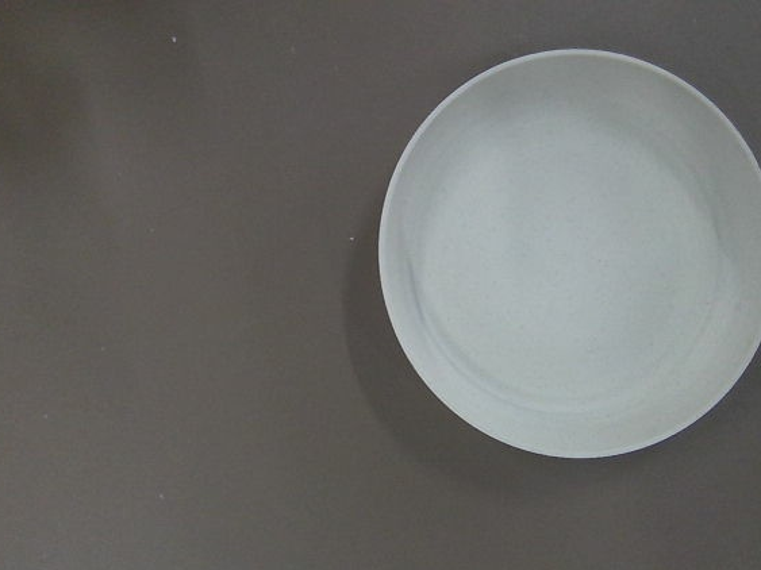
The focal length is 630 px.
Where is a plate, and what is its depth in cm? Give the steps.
Location: (577, 243)
Edges: (578, 50), (578, 457)
Size in pixels = 457 - 50 = 407 px
Actual size ≈ 19.9 cm
Depth = focal length * actual size / size in pixels = 630 * 19.9 / 407 = 30.8 cm
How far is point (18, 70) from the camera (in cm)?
31.2
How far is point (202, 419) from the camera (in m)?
0.321
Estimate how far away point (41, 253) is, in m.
0.314
